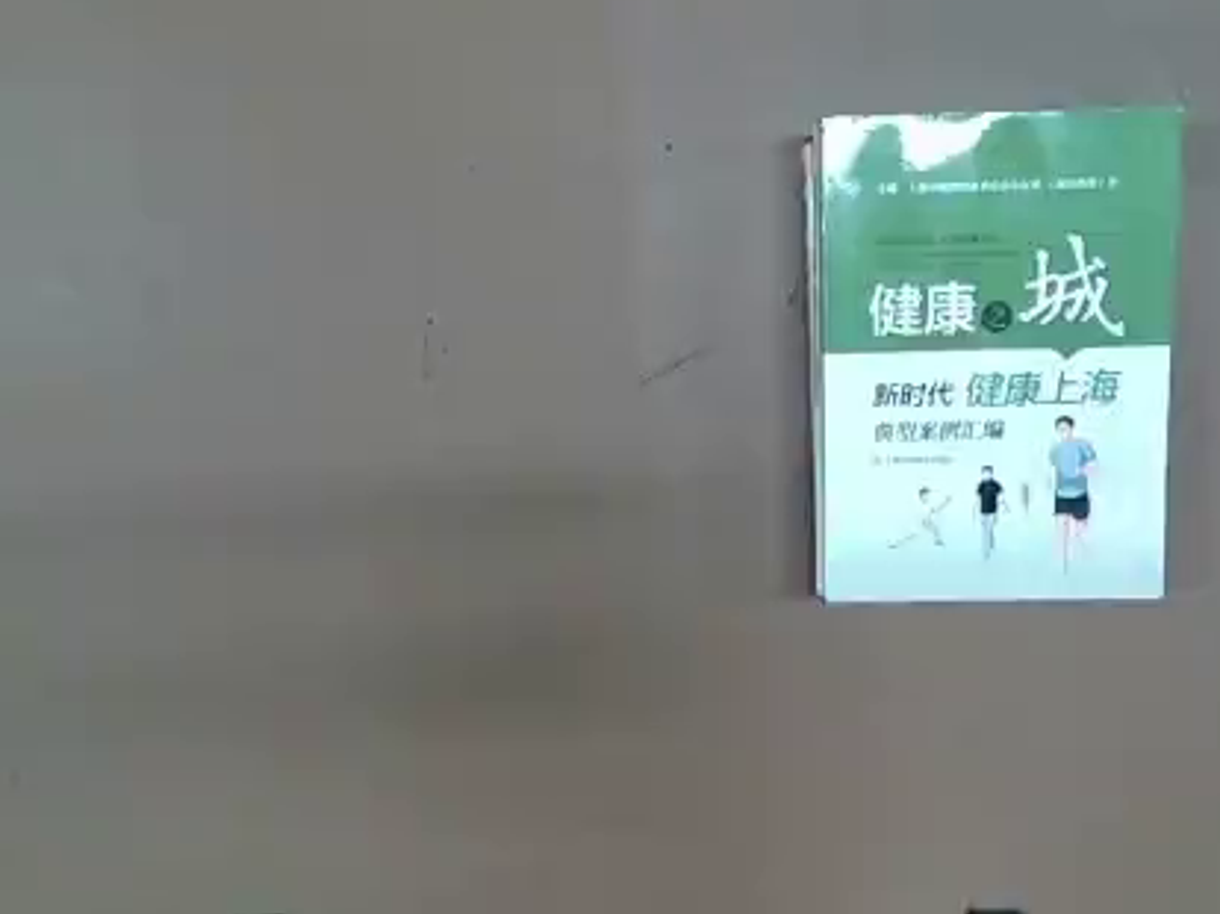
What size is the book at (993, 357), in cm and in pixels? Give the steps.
Physical size: about 23.9 cm
Opposite edges: (993, 113), (993, 599)
Size in pixels = 599 - 113 = 486 px
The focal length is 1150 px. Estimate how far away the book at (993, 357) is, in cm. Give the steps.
Distance from the camera = focal length * physical size / size in pixels = 1150 * 23.9 / 486 = 56.6 cm
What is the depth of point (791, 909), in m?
0.664
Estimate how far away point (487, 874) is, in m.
0.665
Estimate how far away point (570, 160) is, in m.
0.593
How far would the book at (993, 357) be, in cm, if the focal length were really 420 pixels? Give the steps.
Distance from the camera = focal length * physical size / size in pixels = 420 * 23.9 / 486 = 20.7 cm
